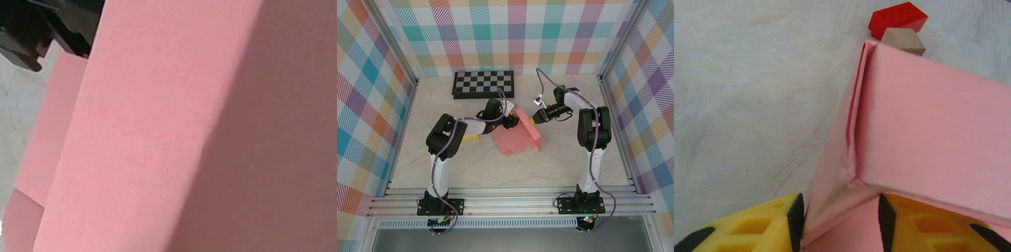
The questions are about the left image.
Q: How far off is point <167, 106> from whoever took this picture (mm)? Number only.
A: 90
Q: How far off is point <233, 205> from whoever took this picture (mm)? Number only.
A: 96
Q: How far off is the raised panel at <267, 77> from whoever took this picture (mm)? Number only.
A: 90
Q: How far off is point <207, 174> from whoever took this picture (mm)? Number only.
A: 88
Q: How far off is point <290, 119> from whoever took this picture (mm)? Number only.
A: 99
